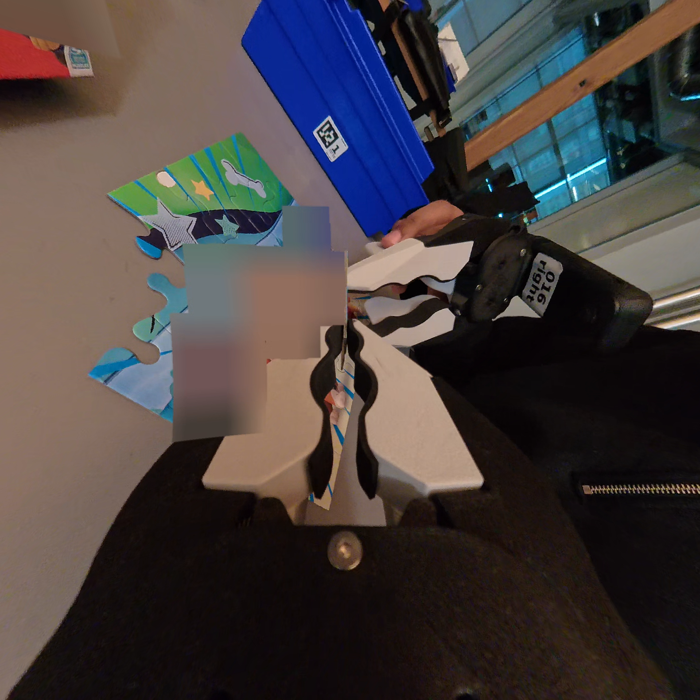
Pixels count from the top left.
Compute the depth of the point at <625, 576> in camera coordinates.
Approx. 25.3 cm.
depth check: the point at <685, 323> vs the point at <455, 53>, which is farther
The point at <685, 323>.
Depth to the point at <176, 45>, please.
Approx. 25.3 cm.
